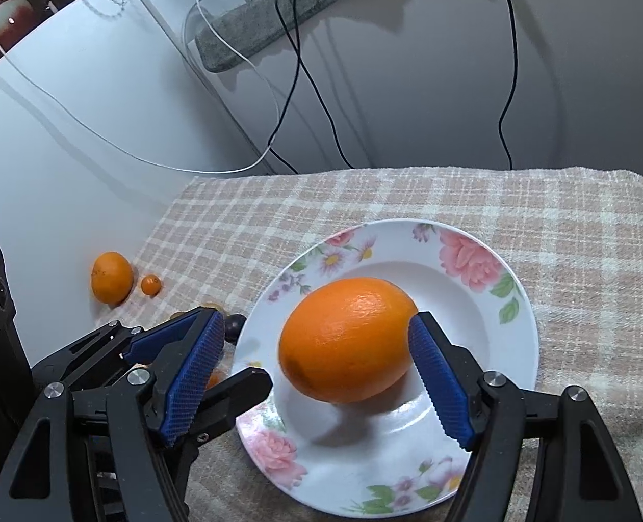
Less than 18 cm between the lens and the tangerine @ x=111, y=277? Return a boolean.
False
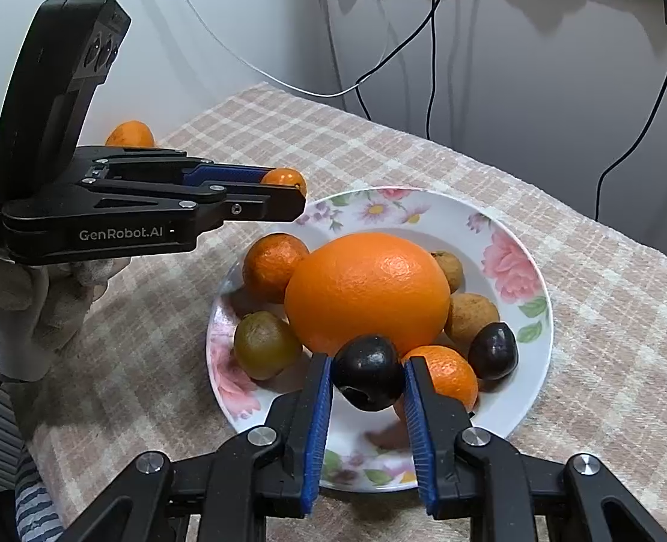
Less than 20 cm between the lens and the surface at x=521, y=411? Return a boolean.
True
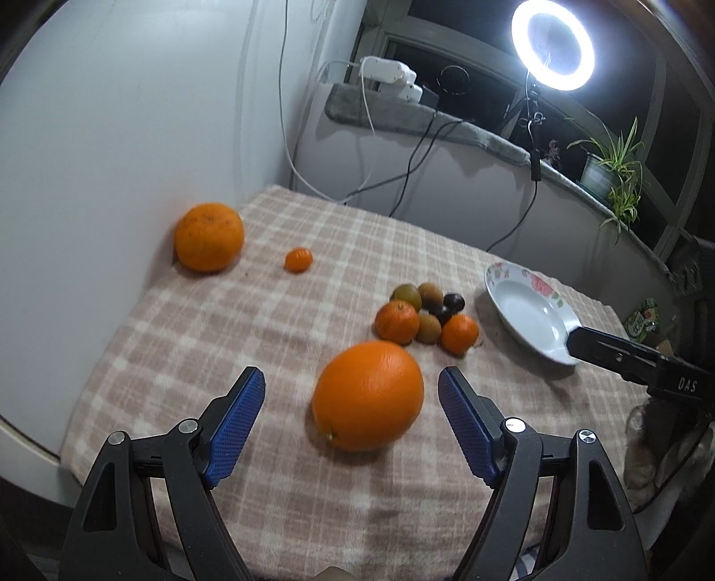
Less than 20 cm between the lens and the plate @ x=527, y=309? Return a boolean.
False
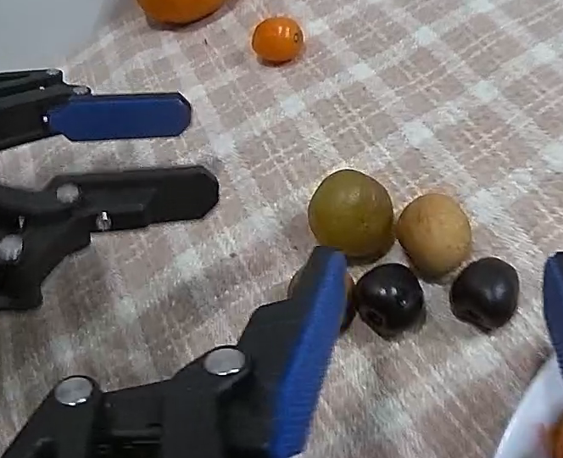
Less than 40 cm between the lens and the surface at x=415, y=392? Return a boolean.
True
